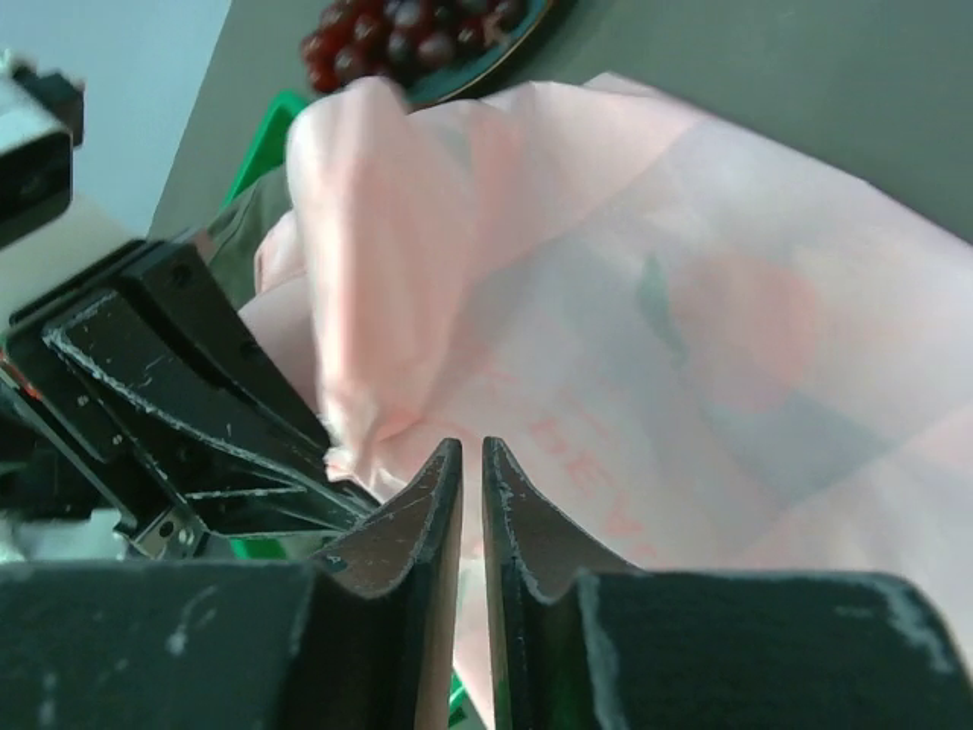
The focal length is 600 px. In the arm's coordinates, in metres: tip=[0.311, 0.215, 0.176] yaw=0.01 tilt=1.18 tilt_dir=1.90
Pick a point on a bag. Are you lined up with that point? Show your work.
Bag: pixel (704, 330)
Going straight down, the gripper lands at: (668, 468)
Error right in the image ≈ 0.019 m
Error up in the image ≈ 0.061 m
Image right, in the arm's axes = (cos(yaw), sin(yaw)) = (cos(0.01), sin(0.01)) = (1.000, 0.010)
Image up, in the arm's axes = (-sin(yaw), cos(yaw)) = (-0.010, 1.000)
Move = error right × image right + error up × image up = 0.019 × (1.000, 0.010) + 0.061 × (-0.010, 1.000) = (0.018, 0.061) m
Target = tip + move = (0.311, 0.215) + (0.018, 0.061) = (0.329, 0.276) m
Distance to move = √(0.018² + 0.061²) = 0.064 m
Lined up (within 0.02 m)? 0.064 ≥ 0.02, so no
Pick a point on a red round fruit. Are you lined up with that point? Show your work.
Red round fruit: pixel (437, 49)
Going straight down, the gripper lands at: (668, 468)
Error right in the image ≈ -0.109 m
Error up in the image ≈ 0.241 m
Image right, in the arm's axes = (cos(yaw), sin(yaw)) = (cos(0.01), sin(0.01)) = (1.000, 0.010)
Image up, in the arm's axes = (-sin(yaw), cos(yaw)) = (-0.010, 1.000)
Move = error right × image right + error up × image up = -0.109 × (1.000, 0.010) + 0.241 × (-0.010, 1.000) = (-0.111, 0.240) m
Target = tip + move = (0.311, 0.215) + (-0.111, 0.240) = (0.200, 0.455) m
Distance to move = √((-0.111)² + 0.240²) = 0.264 m
Lined up (within 0.02 m)? 0.264 ≥ 0.02, so no
